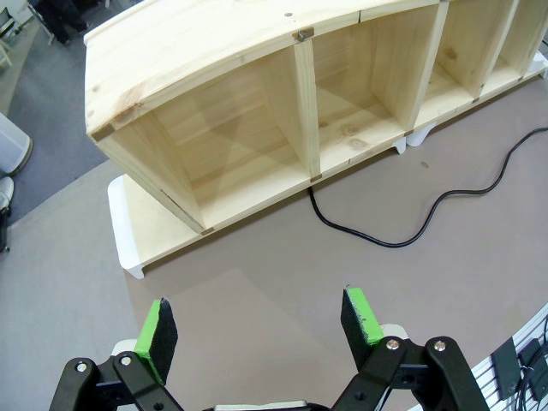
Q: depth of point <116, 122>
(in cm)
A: 23.9 cm
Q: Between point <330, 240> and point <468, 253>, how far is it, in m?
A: 0.247 m
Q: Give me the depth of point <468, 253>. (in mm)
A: 458 mm
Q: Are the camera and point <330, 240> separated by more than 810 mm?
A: no
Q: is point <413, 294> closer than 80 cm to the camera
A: yes
